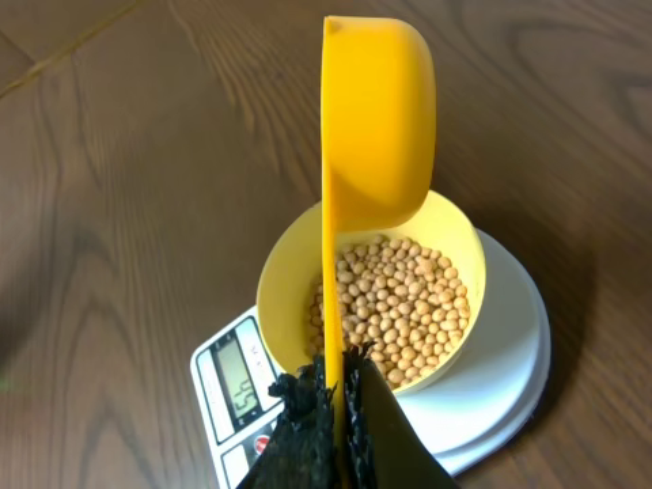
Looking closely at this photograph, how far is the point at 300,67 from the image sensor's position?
48.5 centimetres

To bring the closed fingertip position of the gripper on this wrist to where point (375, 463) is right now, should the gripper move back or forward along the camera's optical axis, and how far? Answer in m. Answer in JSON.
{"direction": "back", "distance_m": 0.038}

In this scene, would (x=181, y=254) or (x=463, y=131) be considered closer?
(x=463, y=131)

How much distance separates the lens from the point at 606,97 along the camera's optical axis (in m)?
0.322

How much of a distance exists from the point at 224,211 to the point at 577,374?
305 mm

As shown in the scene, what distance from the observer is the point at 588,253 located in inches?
10.61

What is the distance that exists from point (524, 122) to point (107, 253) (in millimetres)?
401

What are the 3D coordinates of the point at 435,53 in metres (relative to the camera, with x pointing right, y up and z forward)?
(0.104, 0.181, 0.416)

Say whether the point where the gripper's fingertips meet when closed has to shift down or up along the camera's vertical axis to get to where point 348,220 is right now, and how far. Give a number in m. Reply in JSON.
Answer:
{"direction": "up", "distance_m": 0.041}

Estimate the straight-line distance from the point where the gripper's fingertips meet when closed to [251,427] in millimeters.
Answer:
200

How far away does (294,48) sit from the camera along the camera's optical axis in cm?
51.0

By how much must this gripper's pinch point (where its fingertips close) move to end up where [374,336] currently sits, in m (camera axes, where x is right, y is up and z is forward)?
(0.026, -0.016, 0.145)

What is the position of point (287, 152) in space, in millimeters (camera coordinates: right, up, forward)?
(-37, 87, 420)

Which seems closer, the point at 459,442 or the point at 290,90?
the point at 459,442

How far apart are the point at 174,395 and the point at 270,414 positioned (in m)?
0.099

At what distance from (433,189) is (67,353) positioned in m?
0.348

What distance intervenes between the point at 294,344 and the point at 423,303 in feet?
0.242

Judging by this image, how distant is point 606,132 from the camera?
0.307 metres

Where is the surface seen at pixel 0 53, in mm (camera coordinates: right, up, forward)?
(-558, 327, 749)

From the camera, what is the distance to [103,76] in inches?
26.11

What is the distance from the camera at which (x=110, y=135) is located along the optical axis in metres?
0.565

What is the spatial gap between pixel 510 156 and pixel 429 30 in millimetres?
186

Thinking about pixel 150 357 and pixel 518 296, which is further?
pixel 150 357

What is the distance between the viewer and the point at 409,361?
0.747 feet

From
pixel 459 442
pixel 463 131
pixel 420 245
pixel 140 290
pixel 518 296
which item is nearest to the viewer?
pixel 459 442

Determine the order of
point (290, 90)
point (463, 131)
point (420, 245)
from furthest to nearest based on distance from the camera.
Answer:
point (290, 90), point (463, 131), point (420, 245)

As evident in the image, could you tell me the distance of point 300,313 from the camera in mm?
261
